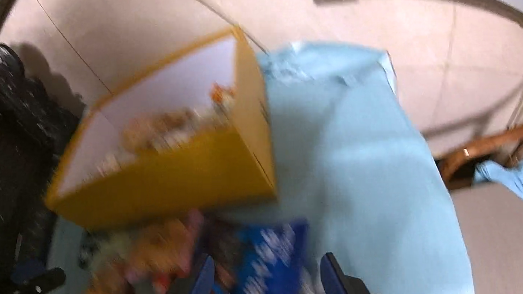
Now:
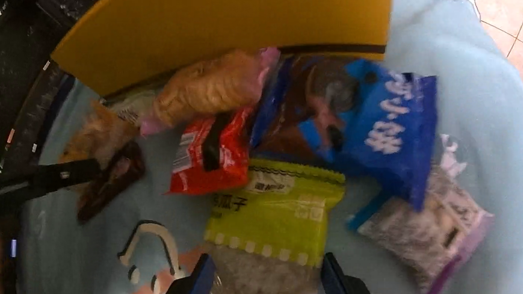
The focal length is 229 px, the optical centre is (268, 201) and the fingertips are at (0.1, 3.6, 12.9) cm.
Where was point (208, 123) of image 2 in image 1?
[166, 278]
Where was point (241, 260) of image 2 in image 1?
out of view
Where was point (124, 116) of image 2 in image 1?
[114, 259]
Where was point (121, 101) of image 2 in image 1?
[107, 239]
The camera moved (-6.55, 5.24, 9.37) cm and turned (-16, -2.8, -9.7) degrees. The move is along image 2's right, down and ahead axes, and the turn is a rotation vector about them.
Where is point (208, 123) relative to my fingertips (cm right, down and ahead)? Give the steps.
Match in image 1: (166, 278)
Lens distortion: too large to triangulate
Depth ≈ 14.0 cm
Right of the camera ≈ -3.9 cm
Down from the camera ≈ -5.1 cm
From the fingertips = (right, down, depth) - fingertips = (-3.9, -5.1, 14.0) - (0.1, 3.6, 12.9) = (-4.0, -8.7, 1.1) cm
Between the fingers? no
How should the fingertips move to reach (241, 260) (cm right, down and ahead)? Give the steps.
Match in image 1: out of view, so can't triangulate
Depth ≈ 12.4 cm
Right of the camera = (x - centre x) · depth / focal length = (241 - 268) · 12.4 / 229 = -1.5 cm
Down from the camera = (y - centre y) · depth / focal length = (260 - 201) · 12.4 / 229 = 3.2 cm
From the fingertips = (right, down, depth) - fingertips = (-1.5, 3.2, 12.4) - (0.1, 3.6, 12.9) = (-1.6, -0.4, -0.5) cm
Between the fingers? yes
